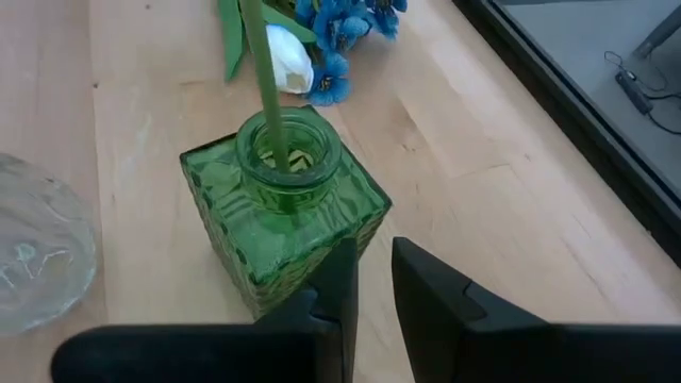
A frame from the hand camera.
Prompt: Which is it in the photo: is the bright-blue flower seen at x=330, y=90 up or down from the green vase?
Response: Up.

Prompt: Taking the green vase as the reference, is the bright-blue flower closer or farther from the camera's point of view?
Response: Farther.

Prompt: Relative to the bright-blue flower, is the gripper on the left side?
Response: No.

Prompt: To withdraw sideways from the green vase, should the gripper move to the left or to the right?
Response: Right.

